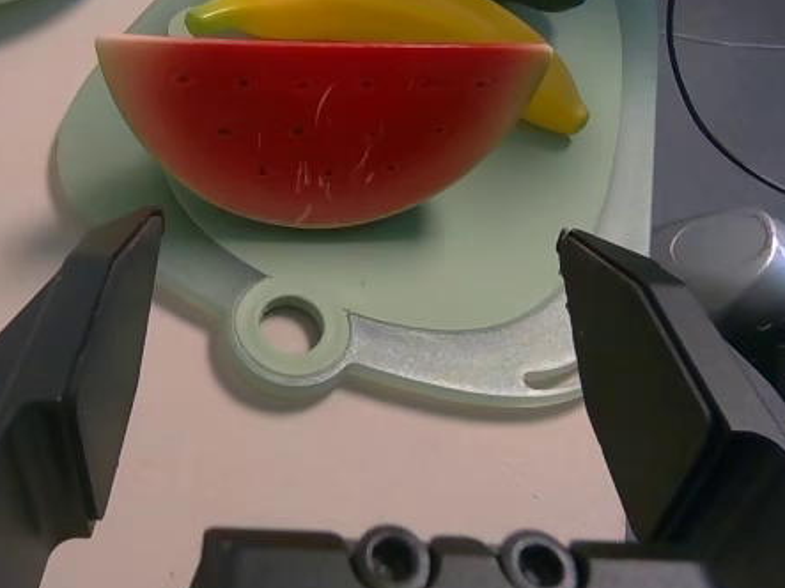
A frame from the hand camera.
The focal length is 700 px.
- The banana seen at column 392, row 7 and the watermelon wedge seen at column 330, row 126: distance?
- 10.6 centimetres
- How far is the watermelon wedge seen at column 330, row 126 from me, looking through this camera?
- 20.5 centimetres
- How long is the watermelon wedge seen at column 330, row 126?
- 11.3 centimetres
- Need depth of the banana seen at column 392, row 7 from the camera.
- 28.8 centimetres
